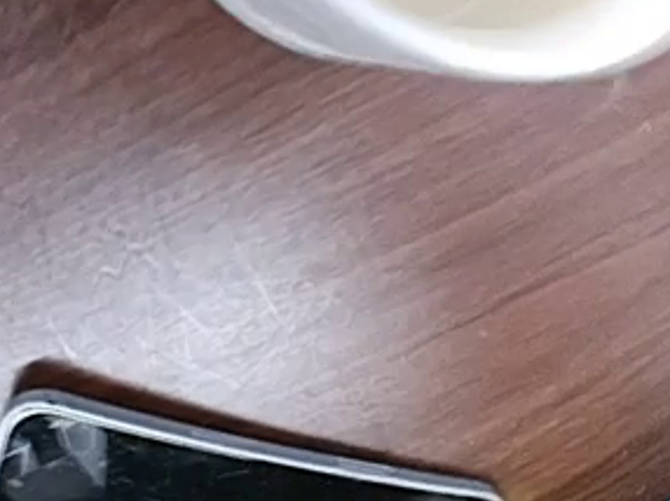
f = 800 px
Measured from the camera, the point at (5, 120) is 17.0 centimeters away.
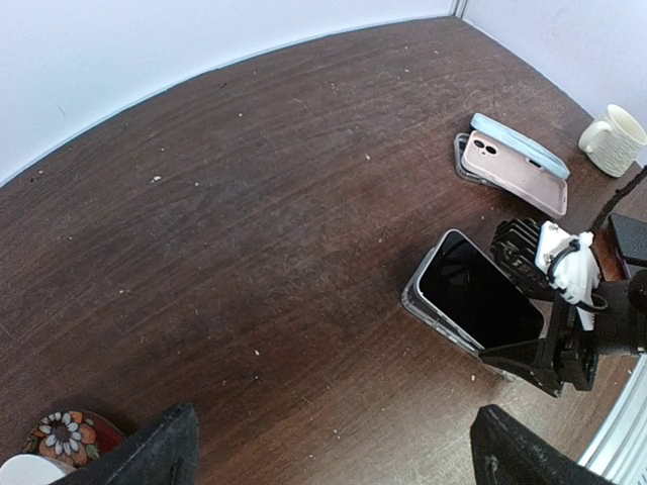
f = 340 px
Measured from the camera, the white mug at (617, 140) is 38.1 centimeters away.
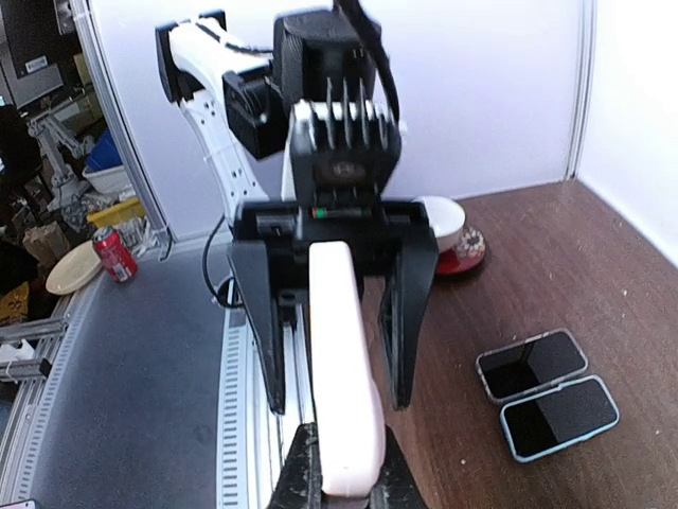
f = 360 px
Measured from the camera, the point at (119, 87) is 53.9 centimeters away.
